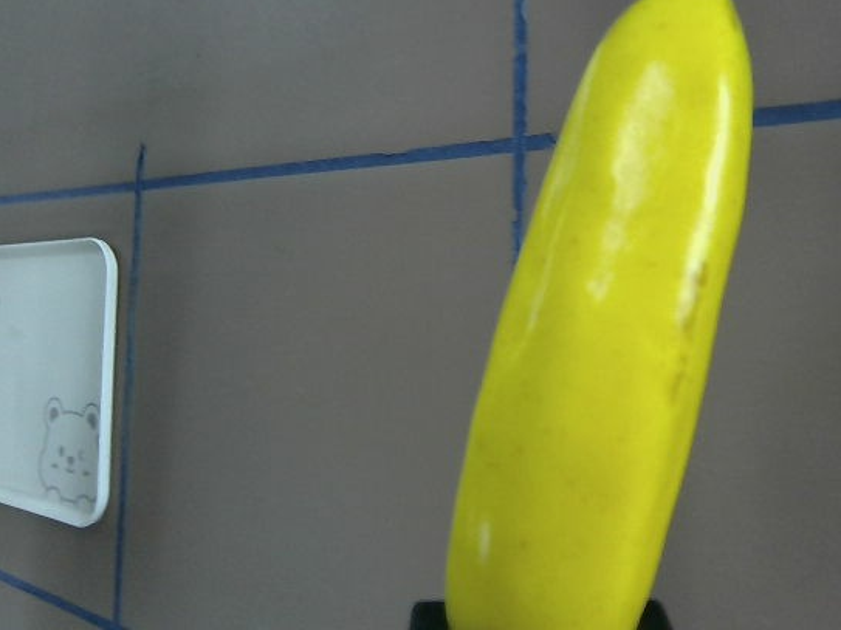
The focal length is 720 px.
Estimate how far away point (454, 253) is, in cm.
47.0
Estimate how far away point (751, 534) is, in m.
0.36
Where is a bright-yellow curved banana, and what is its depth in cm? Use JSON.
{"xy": [587, 406], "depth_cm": 11.5}
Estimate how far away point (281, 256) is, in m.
0.56
